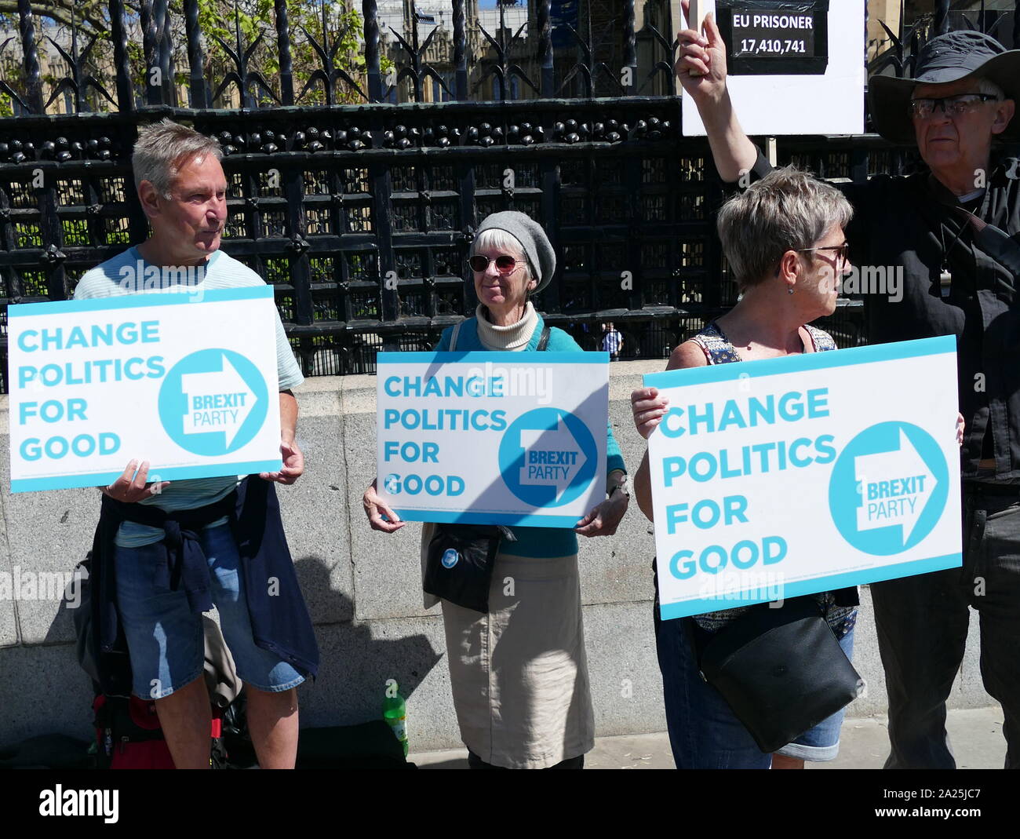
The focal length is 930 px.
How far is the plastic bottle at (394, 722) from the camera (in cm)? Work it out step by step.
Endpoints: (399, 685), (402, 753)
Real size ≈ 30.0 cm
Apparent size = √((402 − 399)² + (753 − 685)²) = 68 px
Distance = focal length × real size ÷ apparent size = 930 × 30.0 ÷ 68 = 410.3 cm
